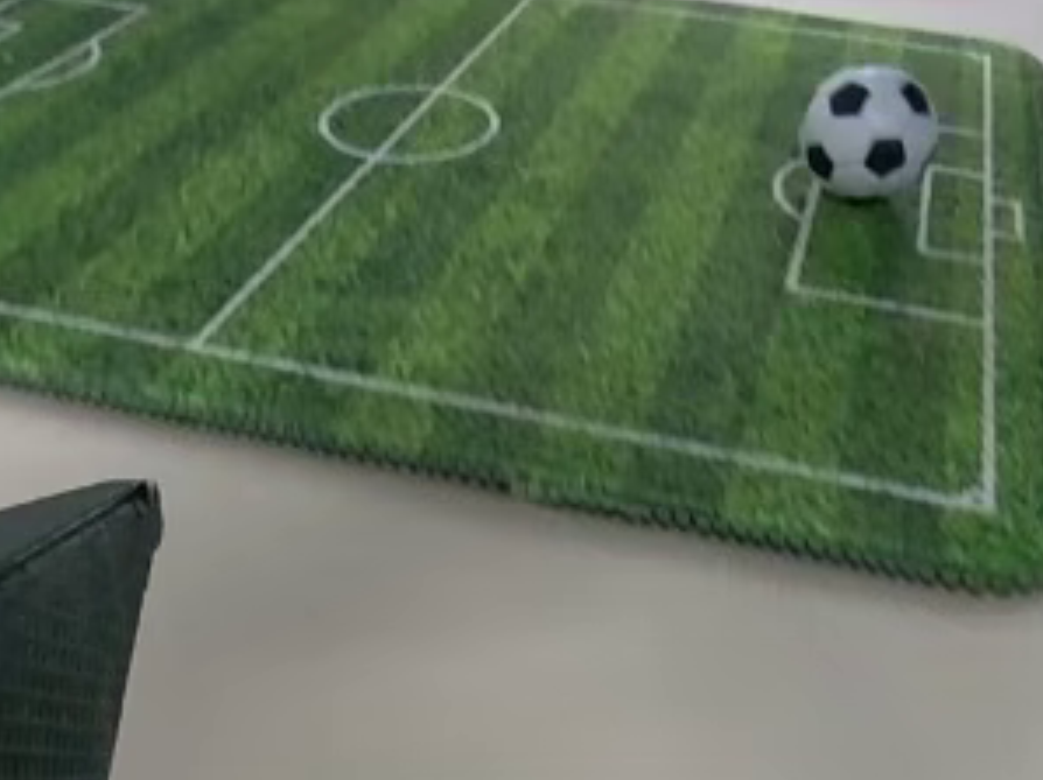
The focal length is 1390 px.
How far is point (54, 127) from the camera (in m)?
0.24
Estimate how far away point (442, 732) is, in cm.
13.6
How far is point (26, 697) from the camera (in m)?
0.08
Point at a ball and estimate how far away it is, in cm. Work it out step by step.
Pixel: (869, 134)
Opposite edges: (799, 131), (939, 131)
Size in the image = 939 − 799 = 140 px
Physical size ≈ 2.4 cm
Distance = focal length × physical size / size in the image = 1390 × 2.4 / 140 = 23.8 cm
